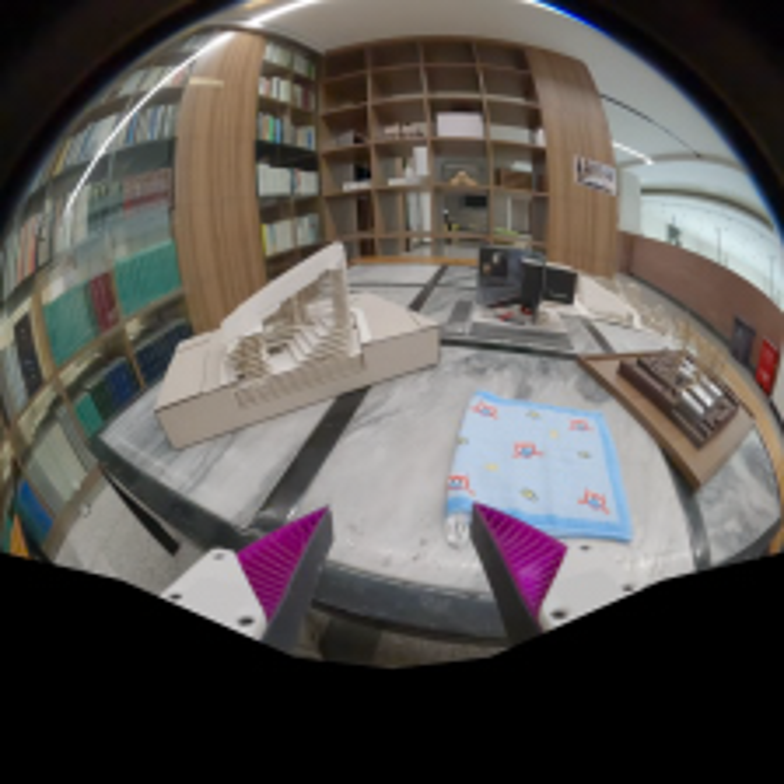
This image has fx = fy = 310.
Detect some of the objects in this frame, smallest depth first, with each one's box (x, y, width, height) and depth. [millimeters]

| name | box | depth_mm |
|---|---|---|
| light blue cloth | [448, 392, 186, 150] | 360 |
| white architectural model | [158, 245, 280, 203] | 530 |

